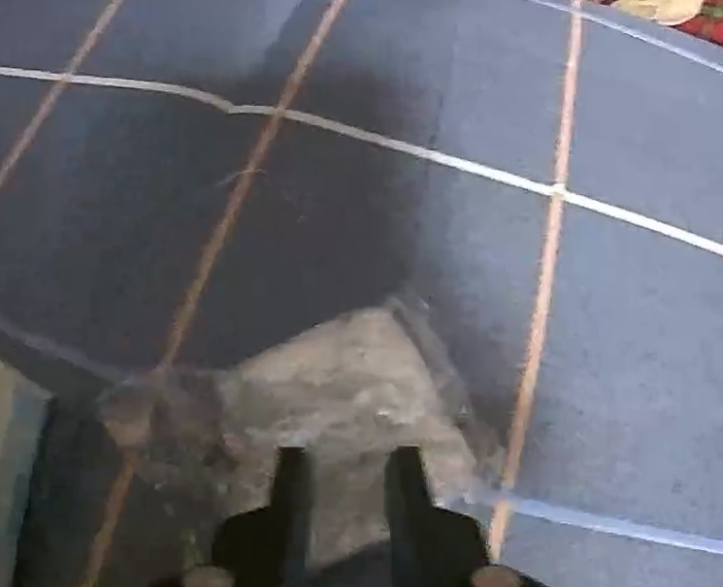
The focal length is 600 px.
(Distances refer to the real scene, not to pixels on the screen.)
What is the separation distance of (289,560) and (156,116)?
0.152m

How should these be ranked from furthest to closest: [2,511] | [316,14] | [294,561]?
[316,14] → [2,511] → [294,561]

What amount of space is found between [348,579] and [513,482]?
0.150 feet

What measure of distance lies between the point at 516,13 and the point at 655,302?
0.126m

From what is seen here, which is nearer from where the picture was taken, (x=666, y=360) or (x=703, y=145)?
(x=666, y=360)

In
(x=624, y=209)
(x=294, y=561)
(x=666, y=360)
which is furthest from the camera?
(x=624, y=209)

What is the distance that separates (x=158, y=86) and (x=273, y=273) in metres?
0.086

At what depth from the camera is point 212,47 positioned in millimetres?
198

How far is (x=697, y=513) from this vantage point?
0.434 ft

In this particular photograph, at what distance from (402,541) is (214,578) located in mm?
34

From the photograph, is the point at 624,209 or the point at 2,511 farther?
the point at 624,209

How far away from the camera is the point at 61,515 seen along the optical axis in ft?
0.421

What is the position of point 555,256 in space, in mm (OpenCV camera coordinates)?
(55, -11, 164)

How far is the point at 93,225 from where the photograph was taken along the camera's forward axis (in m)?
0.165

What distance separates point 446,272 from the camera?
0.161m

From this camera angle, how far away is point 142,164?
17.5 centimetres

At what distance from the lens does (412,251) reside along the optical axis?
16.3 centimetres

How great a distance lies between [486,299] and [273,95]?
96 mm

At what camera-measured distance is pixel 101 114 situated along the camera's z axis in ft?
0.605

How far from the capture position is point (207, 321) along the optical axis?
0.499 feet

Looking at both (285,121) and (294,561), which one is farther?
(285,121)

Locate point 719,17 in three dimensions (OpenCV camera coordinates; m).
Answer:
(0.157, -0.121, 0.206)

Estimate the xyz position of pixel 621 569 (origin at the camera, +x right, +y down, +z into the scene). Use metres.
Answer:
(0.065, 0.068, 0.127)
